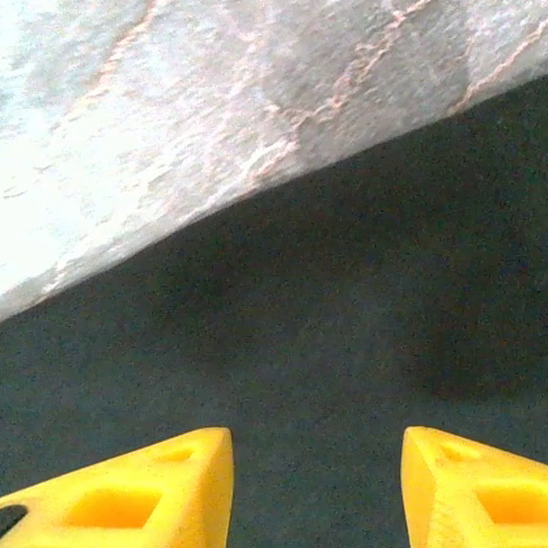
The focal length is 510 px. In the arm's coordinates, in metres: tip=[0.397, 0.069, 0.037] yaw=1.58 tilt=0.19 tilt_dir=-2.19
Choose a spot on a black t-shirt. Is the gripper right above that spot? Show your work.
Black t-shirt: at (416, 289)
Where the gripper would land: (330, 391)
Gap right in the image ≈ 0.017 m
Gap up in the image ≈ 0.026 m
Image right, in the arm's axes = (cos(yaw), sin(yaw)) = (cos(1.58), sin(1.58)) = (-0.009, 1.000)
Image up, in the arm's axes = (-sin(yaw), cos(yaw)) = (-1.000, -0.009)
Move = gap right × image right + gap up × image up = 0.017 × (-0.009, 1.000) + 0.026 × (-1.000, -0.009) = (-0.026, 0.017) m
Target = tip + move = (0.397, 0.069) + (-0.026, 0.017) = (0.371, 0.086) m
Distance to move = √((-0.026)² + 0.017²) = 0.031 m
Lined up (within 0.02 m)? 0.031 ≥ 0.02, so no
